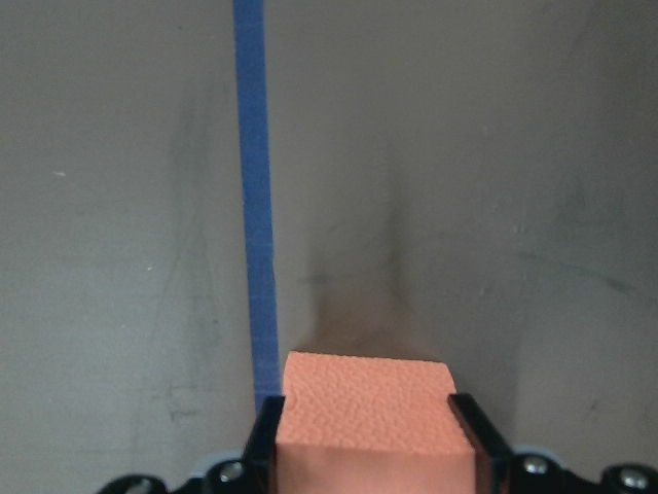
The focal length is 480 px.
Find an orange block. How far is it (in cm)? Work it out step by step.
Position in the image: (368, 426)
Edge pixels: (281, 422), (457, 422)
Size in pixels = 457 - 281 = 176 px
True size: about 5.2 cm
Distance from the camera = focal length * true size / size in pixels = 480 * 5.2 / 176 = 14.2 cm
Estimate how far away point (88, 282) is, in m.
0.175
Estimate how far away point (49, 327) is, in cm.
17.8
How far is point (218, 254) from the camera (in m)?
0.174
